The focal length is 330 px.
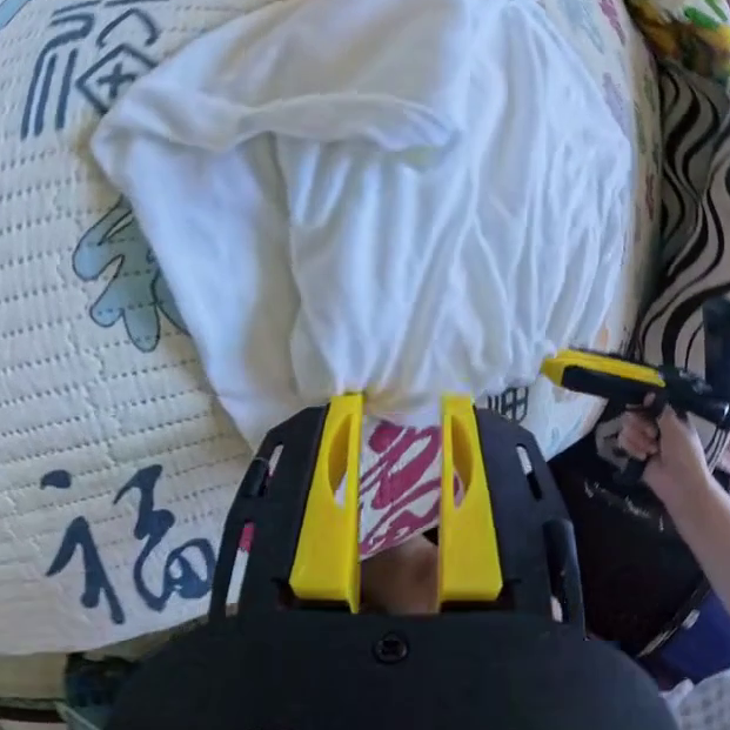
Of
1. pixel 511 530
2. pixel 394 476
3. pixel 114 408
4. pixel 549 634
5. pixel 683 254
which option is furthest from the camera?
pixel 683 254

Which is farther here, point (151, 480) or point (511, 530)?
point (151, 480)

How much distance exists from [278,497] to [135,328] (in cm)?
9.0

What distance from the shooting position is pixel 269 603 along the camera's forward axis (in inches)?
2.17

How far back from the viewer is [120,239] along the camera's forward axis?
0.332 feet

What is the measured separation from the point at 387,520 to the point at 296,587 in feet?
0.59

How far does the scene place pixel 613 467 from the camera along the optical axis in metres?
0.50

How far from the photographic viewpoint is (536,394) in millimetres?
293

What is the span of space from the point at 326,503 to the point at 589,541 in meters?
0.67

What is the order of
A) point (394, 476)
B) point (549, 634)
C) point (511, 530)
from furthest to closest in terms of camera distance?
point (394, 476)
point (511, 530)
point (549, 634)

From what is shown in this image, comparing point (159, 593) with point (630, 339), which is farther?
point (630, 339)

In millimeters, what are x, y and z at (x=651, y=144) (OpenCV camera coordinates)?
(549, -461, 407)

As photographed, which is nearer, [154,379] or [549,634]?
[549,634]

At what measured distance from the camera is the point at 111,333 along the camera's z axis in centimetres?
10.8

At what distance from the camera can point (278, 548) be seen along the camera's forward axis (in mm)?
67

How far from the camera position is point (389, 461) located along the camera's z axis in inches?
8.15

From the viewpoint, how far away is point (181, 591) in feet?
0.47

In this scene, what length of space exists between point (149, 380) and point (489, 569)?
0.448 feet

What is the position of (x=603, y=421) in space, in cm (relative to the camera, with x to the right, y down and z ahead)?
(43.0, 9.7, 49.0)

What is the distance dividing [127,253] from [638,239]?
65.3cm

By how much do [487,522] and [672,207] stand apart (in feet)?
2.88

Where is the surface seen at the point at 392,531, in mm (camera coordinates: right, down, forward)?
(19, 128, 233)

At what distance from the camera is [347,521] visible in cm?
7.3
